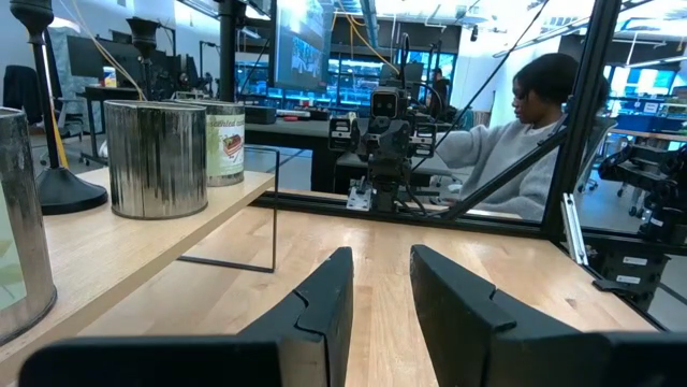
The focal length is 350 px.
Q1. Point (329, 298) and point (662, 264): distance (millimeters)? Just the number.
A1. 961

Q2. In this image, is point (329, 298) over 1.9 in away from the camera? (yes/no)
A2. Yes.

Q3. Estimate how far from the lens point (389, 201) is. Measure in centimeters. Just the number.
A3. 78.4

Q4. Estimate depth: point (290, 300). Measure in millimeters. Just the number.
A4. 71

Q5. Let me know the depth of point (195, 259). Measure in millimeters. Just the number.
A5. 529

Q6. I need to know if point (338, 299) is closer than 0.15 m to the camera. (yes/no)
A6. Yes.

